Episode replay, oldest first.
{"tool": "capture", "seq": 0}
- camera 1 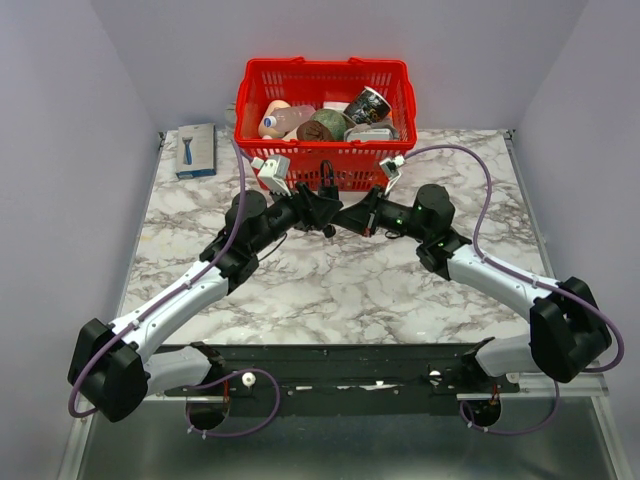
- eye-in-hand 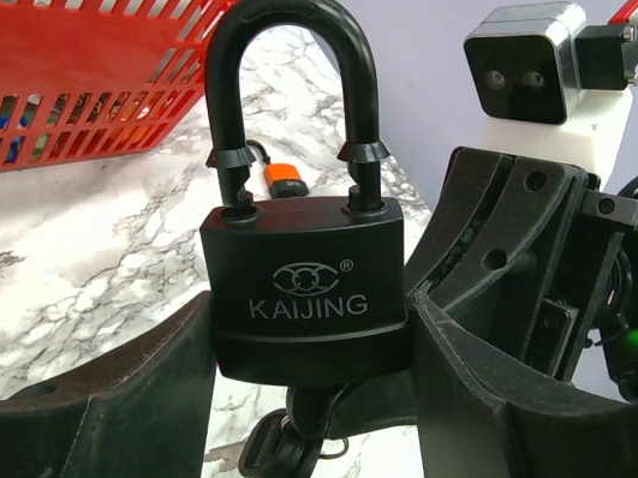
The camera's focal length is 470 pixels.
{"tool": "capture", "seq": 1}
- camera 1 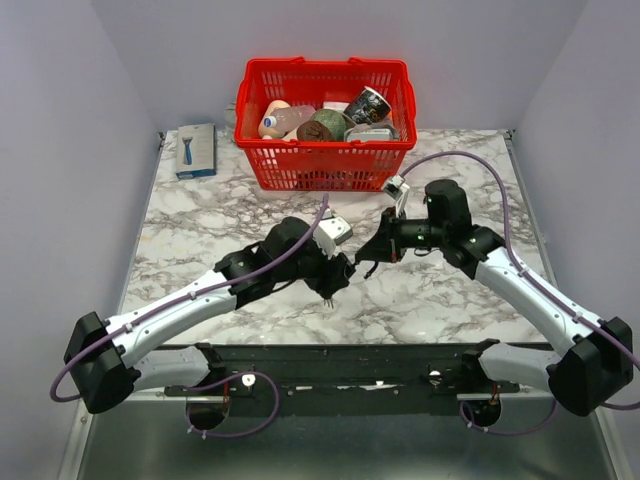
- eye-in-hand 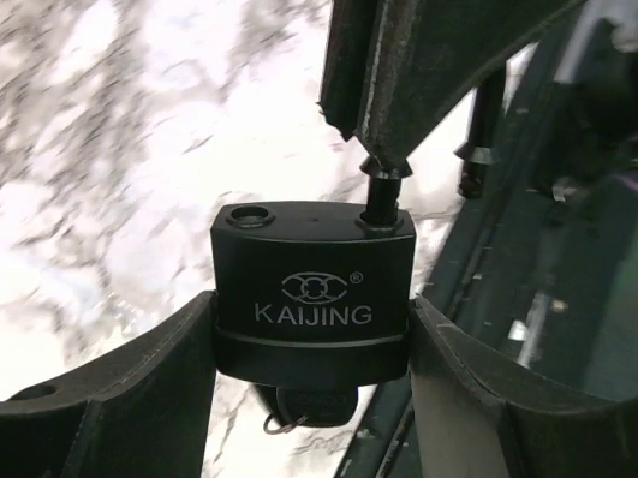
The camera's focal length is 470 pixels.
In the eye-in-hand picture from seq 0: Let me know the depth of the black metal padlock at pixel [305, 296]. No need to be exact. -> Around 12cm.
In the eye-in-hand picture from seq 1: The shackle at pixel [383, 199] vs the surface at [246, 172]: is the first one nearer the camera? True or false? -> true
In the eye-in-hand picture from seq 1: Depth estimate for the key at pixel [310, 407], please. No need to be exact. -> The key at pixel [310, 407] sits about 14cm away.
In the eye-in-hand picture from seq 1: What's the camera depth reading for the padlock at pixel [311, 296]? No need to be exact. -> 12cm or so.
